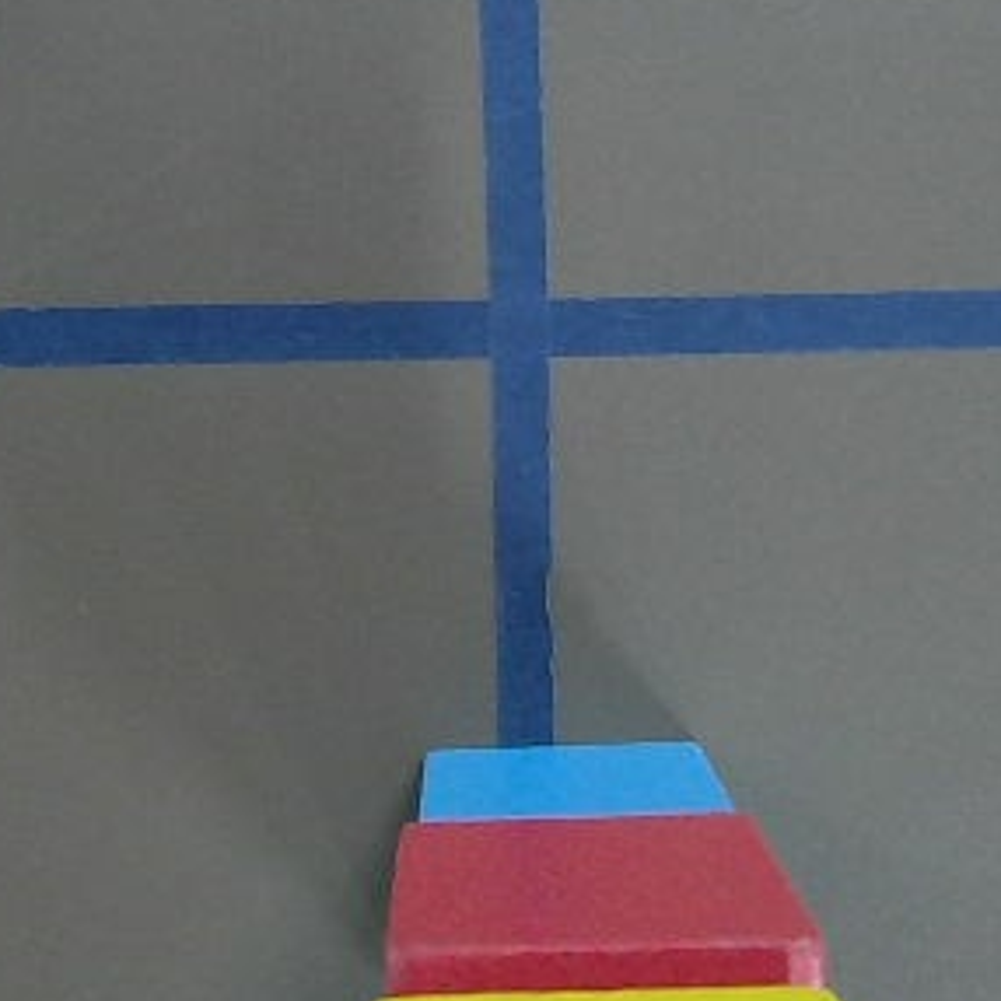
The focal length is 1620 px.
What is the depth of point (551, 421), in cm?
27.9
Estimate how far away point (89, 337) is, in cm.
27.6
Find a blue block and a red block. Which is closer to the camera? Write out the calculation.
Blue block: pixel (547, 782), depth ≈ 26.3 cm
Red block: pixel (663, 897), depth ≈ 20.8 cm
Depths: 20.8 < 26.3
Answer: red block
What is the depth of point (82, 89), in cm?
27.3
